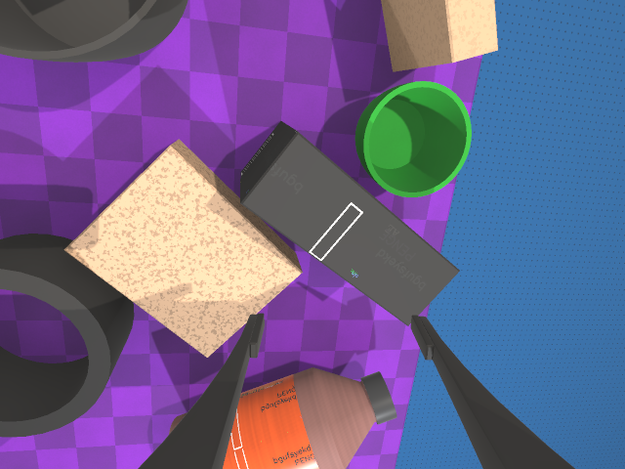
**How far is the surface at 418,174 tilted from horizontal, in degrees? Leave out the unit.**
79

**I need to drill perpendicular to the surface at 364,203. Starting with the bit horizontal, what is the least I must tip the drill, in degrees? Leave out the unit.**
90

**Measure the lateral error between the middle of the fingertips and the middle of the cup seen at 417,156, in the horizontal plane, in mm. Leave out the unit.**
78

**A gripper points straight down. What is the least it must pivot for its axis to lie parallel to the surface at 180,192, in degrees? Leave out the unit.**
90

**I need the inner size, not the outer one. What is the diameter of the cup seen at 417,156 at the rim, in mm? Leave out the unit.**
51

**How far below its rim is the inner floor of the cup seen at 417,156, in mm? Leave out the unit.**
36

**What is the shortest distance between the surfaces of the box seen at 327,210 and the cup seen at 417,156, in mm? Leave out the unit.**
7

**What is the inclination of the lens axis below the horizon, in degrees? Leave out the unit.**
69

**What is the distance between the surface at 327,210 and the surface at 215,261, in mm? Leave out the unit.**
77

